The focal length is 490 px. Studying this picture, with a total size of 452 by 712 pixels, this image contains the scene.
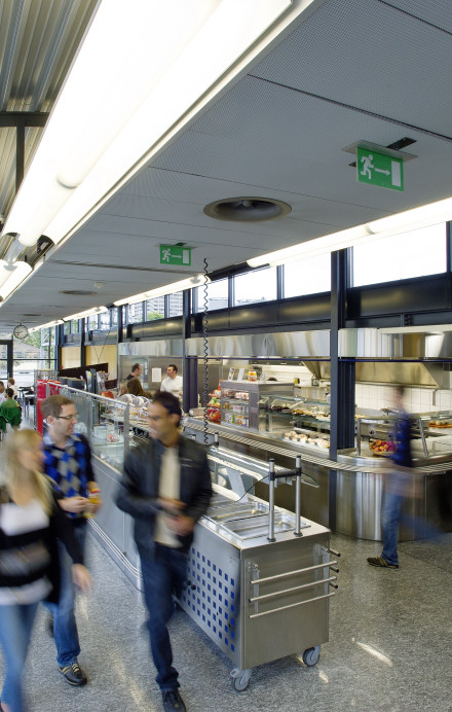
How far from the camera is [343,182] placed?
2977 millimetres

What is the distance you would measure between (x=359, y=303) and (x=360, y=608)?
331cm

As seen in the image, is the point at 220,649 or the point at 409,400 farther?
the point at 409,400

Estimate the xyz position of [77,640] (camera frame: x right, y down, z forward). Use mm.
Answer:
(-904, 1729, 2957)

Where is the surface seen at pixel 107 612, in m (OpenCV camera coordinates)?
(-0.92, 1.98, 3.75)

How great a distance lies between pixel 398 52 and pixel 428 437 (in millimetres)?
5119

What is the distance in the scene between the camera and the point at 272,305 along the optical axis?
754 centimetres

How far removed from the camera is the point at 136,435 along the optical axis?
479cm

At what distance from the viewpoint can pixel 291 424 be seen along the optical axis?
699 cm

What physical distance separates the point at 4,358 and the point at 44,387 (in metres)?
12.9

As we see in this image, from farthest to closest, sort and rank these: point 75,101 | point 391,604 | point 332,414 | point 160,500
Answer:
point 332,414 > point 391,604 > point 160,500 > point 75,101

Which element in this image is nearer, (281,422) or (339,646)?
(339,646)

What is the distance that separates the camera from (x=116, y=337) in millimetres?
14461

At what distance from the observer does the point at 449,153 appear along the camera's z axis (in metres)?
2.56

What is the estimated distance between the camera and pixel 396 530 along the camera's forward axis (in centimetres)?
455

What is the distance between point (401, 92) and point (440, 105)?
0.24 m

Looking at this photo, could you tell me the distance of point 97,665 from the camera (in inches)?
121

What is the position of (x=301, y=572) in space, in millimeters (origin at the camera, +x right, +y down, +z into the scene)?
(469, 1342, 3014)

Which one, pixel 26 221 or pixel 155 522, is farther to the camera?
pixel 26 221

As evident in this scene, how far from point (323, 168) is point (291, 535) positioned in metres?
2.21

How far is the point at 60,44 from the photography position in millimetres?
3482

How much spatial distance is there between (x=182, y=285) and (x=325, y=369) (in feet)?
9.67

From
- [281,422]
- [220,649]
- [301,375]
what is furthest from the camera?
[301,375]
